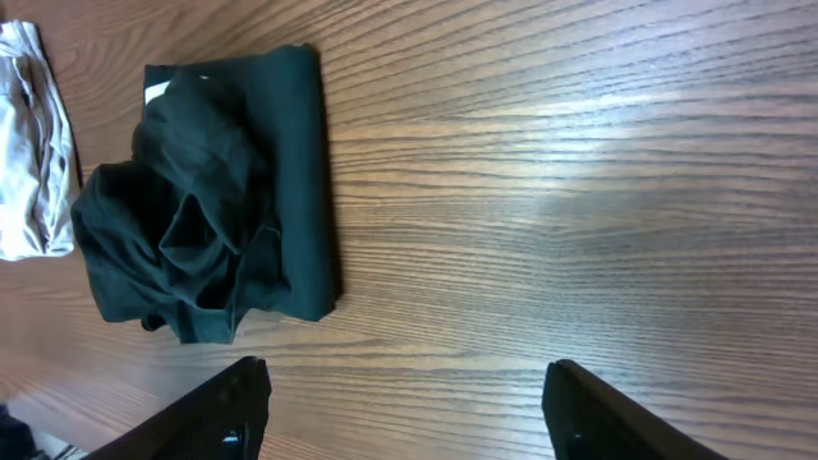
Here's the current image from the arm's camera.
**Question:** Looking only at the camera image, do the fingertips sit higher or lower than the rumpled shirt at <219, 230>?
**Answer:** lower

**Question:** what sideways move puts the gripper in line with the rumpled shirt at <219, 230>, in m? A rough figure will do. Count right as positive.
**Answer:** -0.13

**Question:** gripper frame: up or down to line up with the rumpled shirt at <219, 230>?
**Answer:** down

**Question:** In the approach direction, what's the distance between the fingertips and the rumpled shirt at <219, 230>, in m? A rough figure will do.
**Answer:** 0.19

